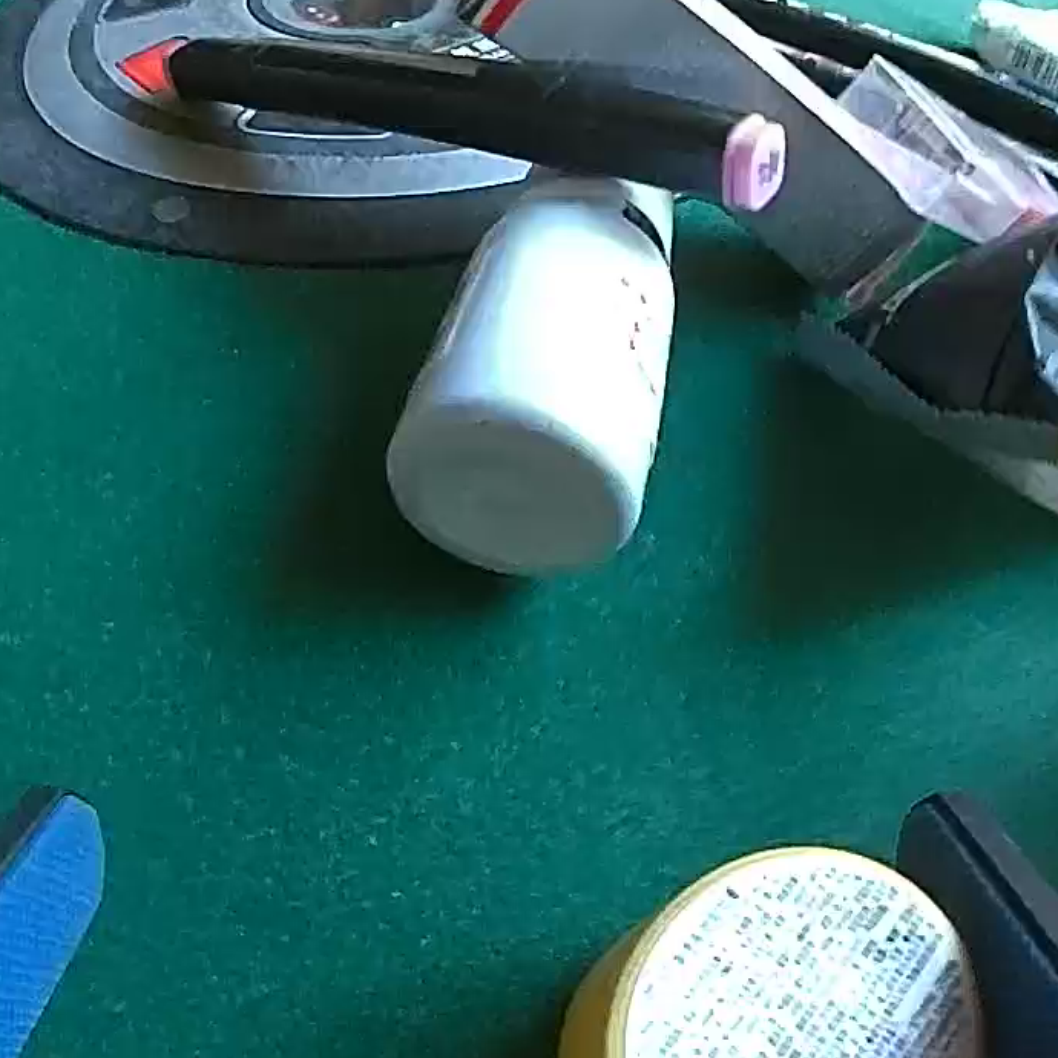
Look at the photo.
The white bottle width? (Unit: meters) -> 0.03 metres
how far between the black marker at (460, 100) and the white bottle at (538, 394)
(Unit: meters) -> 0.08 metres
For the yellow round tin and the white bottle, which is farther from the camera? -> The white bottle
